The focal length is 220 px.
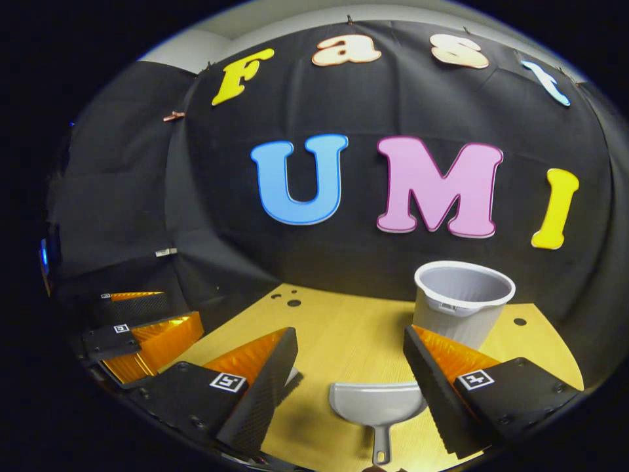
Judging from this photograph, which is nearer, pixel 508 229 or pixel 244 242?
pixel 508 229

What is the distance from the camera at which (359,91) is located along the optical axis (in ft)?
1.500

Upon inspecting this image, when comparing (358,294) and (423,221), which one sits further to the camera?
(358,294)

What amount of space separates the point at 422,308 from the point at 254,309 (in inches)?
21.93

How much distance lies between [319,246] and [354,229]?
0.145 meters

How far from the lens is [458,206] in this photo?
1.521 ft

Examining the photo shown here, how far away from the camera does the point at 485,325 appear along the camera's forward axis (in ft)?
0.857

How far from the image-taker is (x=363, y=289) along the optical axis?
698mm

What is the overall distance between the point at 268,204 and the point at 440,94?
2.200ft

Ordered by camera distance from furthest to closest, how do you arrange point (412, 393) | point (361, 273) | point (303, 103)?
point (361, 273) > point (303, 103) > point (412, 393)

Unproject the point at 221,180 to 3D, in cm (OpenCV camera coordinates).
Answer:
(-38.0, -25.0, 76.3)

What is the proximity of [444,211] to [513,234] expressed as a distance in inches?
9.86

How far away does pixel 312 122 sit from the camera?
0.547 m

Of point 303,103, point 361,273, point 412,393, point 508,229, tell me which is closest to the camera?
point 412,393

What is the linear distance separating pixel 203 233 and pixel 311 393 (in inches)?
29.79

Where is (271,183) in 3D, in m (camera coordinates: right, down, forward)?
(-0.145, -0.194, 0.666)

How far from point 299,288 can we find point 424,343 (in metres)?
0.761

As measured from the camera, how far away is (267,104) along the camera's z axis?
574 mm

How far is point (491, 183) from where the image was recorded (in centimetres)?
39.9

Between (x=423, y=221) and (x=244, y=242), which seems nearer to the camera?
(x=423, y=221)

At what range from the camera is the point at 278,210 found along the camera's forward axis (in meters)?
0.697

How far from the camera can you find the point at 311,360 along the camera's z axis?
43.3 cm

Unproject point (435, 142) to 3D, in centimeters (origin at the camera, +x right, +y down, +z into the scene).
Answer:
(30.5, -28.5, 43.3)
